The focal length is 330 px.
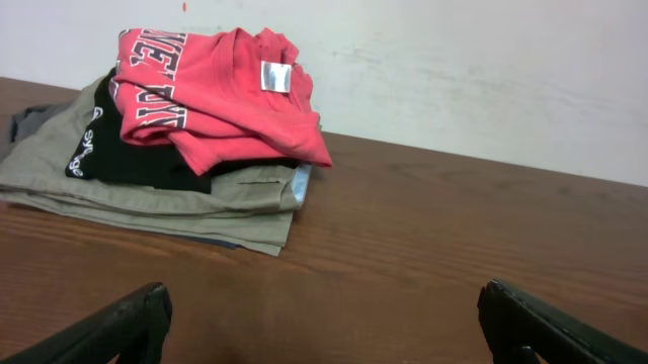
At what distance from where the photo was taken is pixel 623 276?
0.41 m

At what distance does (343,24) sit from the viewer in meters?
0.51

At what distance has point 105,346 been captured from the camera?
0.07 metres

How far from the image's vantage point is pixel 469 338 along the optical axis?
29.1 centimetres

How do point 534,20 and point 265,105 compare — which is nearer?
point 265,105

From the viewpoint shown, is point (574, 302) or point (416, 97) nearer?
point (574, 302)

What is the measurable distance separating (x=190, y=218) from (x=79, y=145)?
0.13 m

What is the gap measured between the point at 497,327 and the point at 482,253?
1.128 ft

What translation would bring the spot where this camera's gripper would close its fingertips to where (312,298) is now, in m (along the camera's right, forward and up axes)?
(-0.012, 0.198, -0.070)

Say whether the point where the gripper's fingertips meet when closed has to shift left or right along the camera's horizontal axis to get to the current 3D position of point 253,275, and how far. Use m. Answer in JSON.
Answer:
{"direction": "left", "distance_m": 0.066}

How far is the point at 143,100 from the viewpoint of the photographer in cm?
30.0

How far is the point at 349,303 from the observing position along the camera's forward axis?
0.30m

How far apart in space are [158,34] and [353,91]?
31.5 centimetres

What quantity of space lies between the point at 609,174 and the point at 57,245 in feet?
2.95

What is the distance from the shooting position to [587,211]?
0.54 m

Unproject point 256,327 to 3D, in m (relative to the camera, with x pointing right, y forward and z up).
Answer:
(-0.056, 0.261, -0.115)

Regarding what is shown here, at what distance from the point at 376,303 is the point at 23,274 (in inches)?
11.52

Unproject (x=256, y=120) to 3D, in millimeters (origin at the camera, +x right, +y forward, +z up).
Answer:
(-69, 324, 61)

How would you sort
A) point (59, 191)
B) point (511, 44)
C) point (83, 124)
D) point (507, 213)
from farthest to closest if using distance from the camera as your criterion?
1. point (511, 44)
2. point (507, 213)
3. point (83, 124)
4. point (59, 191)

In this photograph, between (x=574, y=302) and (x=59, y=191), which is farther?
(x=574, y=302)

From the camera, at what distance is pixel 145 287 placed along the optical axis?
85 mm

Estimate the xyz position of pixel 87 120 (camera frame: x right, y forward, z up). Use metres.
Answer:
(-0.259, 0.353, 0.067)

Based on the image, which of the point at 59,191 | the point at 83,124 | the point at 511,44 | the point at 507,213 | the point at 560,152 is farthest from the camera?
the point at 560,152

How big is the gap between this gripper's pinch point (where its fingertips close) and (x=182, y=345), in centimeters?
19.6

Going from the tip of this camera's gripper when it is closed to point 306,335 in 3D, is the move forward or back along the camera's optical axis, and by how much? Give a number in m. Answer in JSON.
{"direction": "forward", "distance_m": 0.168}

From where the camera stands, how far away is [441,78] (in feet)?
1.83

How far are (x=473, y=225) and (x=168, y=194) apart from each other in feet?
1.23
